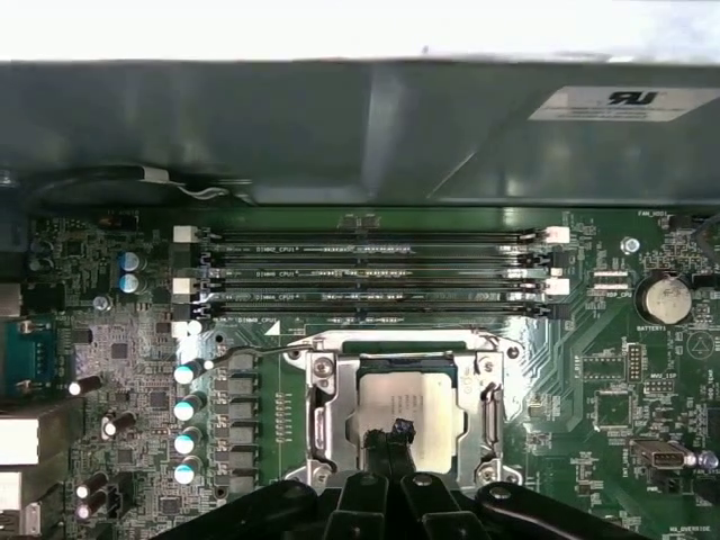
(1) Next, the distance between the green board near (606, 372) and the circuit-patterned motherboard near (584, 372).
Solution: 1.0 centimetres
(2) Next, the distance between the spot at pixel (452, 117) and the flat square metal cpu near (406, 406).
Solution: 12.8 centimetres
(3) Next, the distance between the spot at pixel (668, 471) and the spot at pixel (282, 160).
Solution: 20.5 centimetres
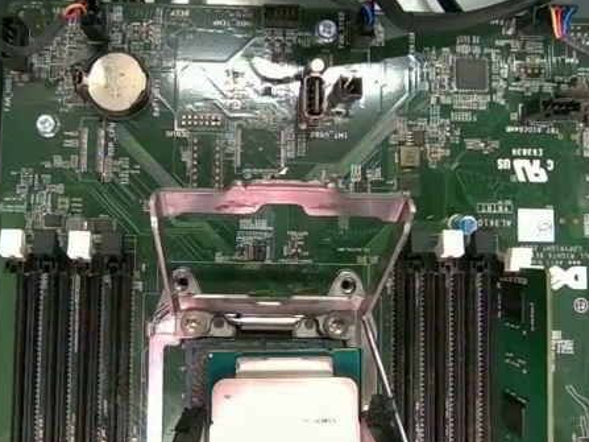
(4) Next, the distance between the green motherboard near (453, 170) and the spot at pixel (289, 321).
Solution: 7.7 centimetres
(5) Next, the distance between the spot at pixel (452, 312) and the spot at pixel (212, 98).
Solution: 10.8 centimetres
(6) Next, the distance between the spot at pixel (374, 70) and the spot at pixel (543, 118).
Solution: 6.1 centimetres
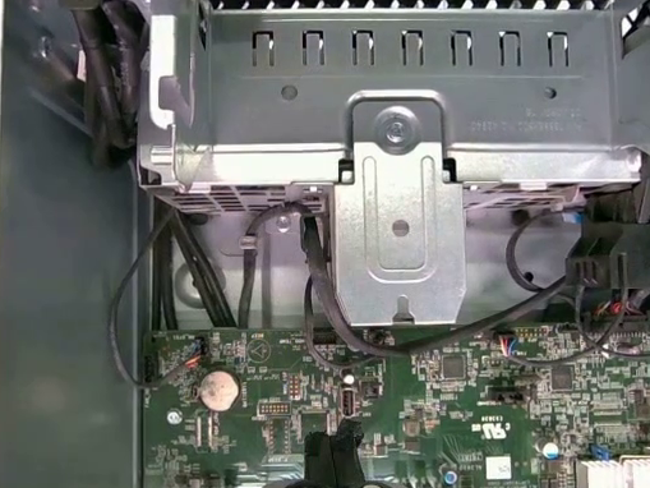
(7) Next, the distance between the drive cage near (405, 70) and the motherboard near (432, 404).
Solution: 17.1 centimetres
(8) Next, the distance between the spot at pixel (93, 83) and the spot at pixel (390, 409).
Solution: 20.7 centimetres
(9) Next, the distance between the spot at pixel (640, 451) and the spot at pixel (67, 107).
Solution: 32.3 centimetres
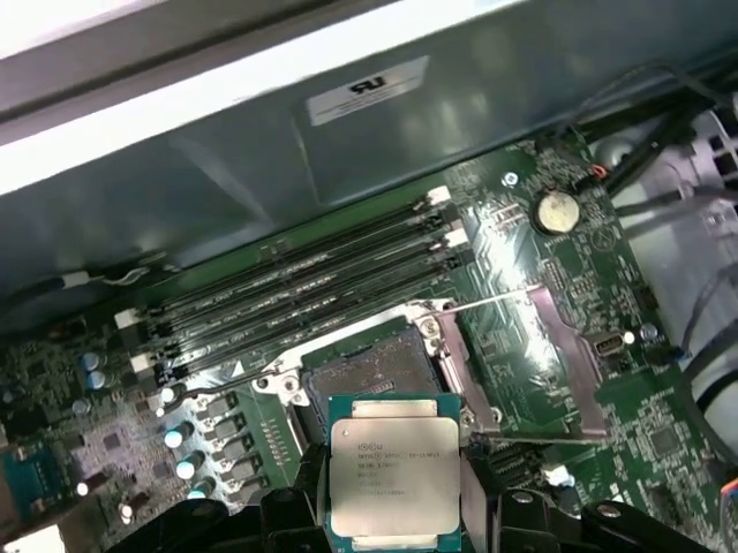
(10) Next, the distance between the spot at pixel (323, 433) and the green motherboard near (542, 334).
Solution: 11.5 centimetres
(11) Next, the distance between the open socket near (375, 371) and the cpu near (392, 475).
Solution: 6.7 centimetres
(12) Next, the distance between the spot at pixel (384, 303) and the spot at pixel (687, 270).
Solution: 16.4 centimetres
